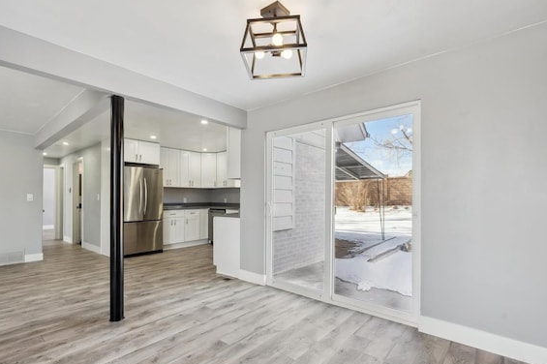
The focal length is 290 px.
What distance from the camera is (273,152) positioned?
13.2 ft

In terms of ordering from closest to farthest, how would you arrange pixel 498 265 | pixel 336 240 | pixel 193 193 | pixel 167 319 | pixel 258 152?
1. pixel 498 265
2. pixel 167 319
3. pixel 336 240
4. pixel 258 152
5. pixel 193 193

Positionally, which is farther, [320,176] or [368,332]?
[320,176]

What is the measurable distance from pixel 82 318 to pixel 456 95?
4046mm

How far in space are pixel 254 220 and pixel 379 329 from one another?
6.80ft

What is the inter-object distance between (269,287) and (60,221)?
7.21m

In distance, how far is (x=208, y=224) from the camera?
7539 mm

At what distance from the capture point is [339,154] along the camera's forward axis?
340 cm

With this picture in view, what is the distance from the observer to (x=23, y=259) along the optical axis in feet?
17.2

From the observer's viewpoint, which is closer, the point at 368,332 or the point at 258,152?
the point at 368,332

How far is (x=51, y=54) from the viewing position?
2.34m

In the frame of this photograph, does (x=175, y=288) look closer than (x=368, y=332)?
No

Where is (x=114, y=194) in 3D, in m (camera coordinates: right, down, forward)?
(-1.59, 0.12, 2.87)

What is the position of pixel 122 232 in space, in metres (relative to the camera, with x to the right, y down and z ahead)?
(-1.55, 0.52, 2.94)

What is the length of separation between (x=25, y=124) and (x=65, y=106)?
1.61 meters

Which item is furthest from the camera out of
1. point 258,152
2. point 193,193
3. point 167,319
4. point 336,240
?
point 193,193

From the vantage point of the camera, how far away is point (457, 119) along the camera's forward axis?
8.36 feet

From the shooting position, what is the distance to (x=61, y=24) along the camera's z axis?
6.88 ft

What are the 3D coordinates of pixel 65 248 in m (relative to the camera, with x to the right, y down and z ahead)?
(-4.84, 1.54, 6.59)

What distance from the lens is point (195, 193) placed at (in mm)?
8146

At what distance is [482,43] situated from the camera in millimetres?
2418

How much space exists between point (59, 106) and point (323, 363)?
14.3 feet

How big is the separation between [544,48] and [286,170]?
8.80 ft
